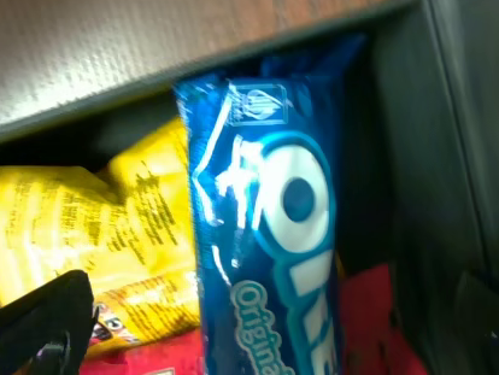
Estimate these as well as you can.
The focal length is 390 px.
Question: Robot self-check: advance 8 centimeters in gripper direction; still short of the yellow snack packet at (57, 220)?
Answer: no

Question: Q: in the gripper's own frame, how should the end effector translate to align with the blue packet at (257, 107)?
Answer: left by 0 centimeters and up by 4 centimeters

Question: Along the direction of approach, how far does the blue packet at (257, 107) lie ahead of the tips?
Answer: 2 centimeters

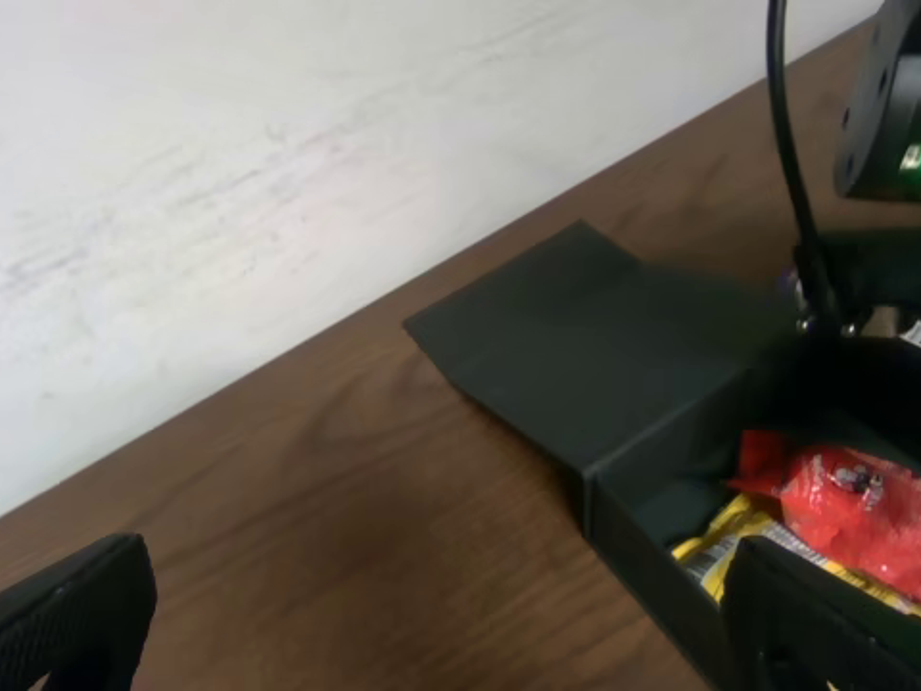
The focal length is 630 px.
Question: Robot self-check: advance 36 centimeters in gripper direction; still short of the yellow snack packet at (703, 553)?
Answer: no

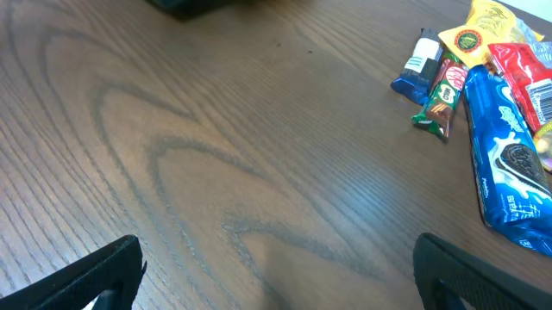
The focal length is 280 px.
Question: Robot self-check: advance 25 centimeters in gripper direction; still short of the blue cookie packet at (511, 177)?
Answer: no

